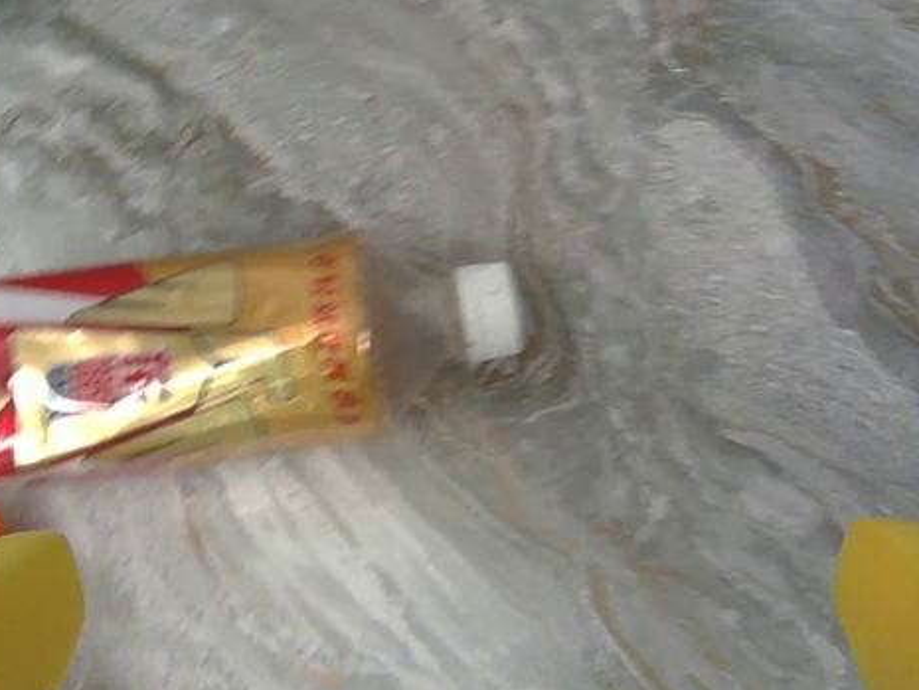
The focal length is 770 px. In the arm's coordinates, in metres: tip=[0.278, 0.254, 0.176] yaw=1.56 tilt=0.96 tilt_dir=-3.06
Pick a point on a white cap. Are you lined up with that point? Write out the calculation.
White cap: pixel (493, 317)
Spot straight below the gripper: (526, 642)
Error right in the image ≈ -0.003 m
Error up in the image ≈ 0.086 m
Image right, in the arm's axes = (cos(yaw), sin(yaw)) = (cos(1.56), sin(1.56)) = (0.011, 1.000)
Image up, in the arm's axes = (-sin(yaw), cos(yaw)) = (-1.000, 0.011)
Move = error right · image right + error up · image up = -0.003 · (0.011, 1.000) + 0.086 · (-1.000, 0.011) = (-0.086, -0.002) m
Target = tip + move = (0.278, 0.254) + (-0.086, -0.002) = (0.192, 0.252) m
Distance to move = √((-0.086)² + (-0.002)²) = 0.086 m
Lined up (within 0.02 m)? 0.086 ≥ 0.02, so no
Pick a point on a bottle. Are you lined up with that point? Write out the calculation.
Bottle: pixel (285, 346)
Spot straight below the gripper: (526, 642)
Error right in the image ≈ -0.060 m
Error up in the image ≈ 0.072 m
Image right, in the arm's axes = (cos(yaw), sin(yaw)) = (cos(1.56), sin(1.56)) = (0.011, 1.000)
Image up, in the arm's axes = (-sin(yaw), cos(yaw)) = (-1.000, 0.011)
Move = error right · image right + error up · image up = -0.060 · (0.011, 1.000) + 0.072 · (-1.000, 0.011) = (-0.073, -0.059) m
Target = tip + move = (0.278, 0.254) + (-0.073, -0.059) = (0.205, 0.195) m
Distance to move = √((-0.073)² + (-0.059)²) = 0.094 m
Lined up (within 0.02 m)? 0.094 ≥ 0.02, so no
